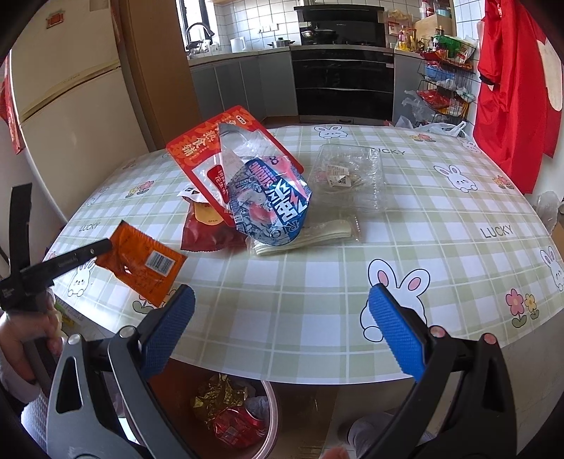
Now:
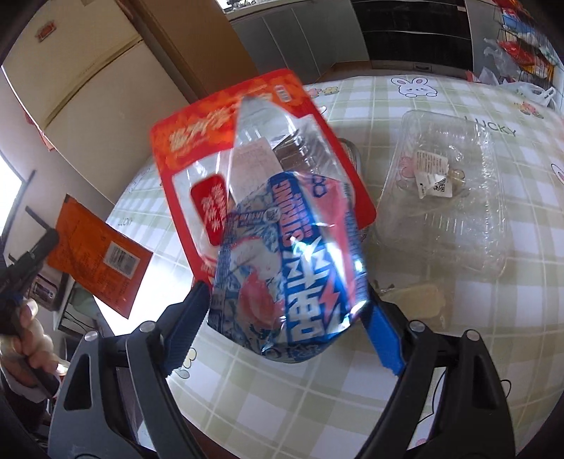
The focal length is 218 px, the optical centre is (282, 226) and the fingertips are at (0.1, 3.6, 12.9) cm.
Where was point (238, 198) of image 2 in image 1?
[229, 176]
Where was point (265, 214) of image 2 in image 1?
[249, 179]
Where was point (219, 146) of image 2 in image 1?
[215, 151]
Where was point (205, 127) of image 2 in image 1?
[204, 141]
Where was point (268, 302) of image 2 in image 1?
[265, 212]
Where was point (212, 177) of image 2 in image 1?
[216, 166]
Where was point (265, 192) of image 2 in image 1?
[245, 170]
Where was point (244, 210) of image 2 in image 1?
[236, 180]
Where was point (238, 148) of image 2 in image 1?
[223, 152]
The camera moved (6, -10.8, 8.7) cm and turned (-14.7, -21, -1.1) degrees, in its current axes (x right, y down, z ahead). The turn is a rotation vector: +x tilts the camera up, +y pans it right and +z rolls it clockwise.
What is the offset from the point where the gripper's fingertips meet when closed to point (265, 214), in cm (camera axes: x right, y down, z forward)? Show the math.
Match in image 1: (249, 179)
Lens distortion: small
With the camera's turn undone = (249, 179) rotated by (14.7, 21, 1.1) degrees = (333, 114)
Parallax in y = 114 - 214 = -100 px
Pixels from centre = 114 - 226 = -112 px
Depth = (focal length × move down - pixels from centre × move ahead) / parallax = (218 × (-10.8) - (-112) × 8.7) / (-100) = (-2354.4 - (-974.4)) / (-100) = -1380 / (-100) = 13.8 cm
Right of the camera = (x - centre x) × depth / focal length = (265 - 282) × 13.8 / 218 = -1.1 cm
Down from the camera = (y - centre y) × depth / focal length = (214 - 226) × 13.8 / 218 = -0.8 cm
Offset = (right, down, depth) - fingertips = (-1.1, -0.8, 13.8) - (0.1, 3.6, 12.9) = (-1.2, -4.4, 0.9) cm
Would the fingertips close on that exact spot? no
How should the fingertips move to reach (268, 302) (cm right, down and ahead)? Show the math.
Match in image 1: (265, 212)
Lens distortion: small
With the camera's turn undone = (265, 212) rotated by (14.7, 21, 1.1) degrees = (349, 152)
Parallax in y = 152 - 302 = -150 px
Pixels from centre = 152 - 226 = -74 px
Depth = (focal length × move down - pixels from centre × move ahead) / parallax = (218 × (-10.8) - (-74) × 8.7) / (-150) = (-2354.4 - (-643.8)) / (-150) = -1710.6 / (-150) = 11.4 cm
Right of the camera ≈ -0.8 cm
Down from the camera ≈ 4.2 cm
Offset = (right, down, depth) - fingertips = (-0.8, 4.2, 11.4) - (0.1, 3.6, 12.9) = (-0.9, 0.6, -1.5) cm
Would the fingertips close on that exact spot? yes
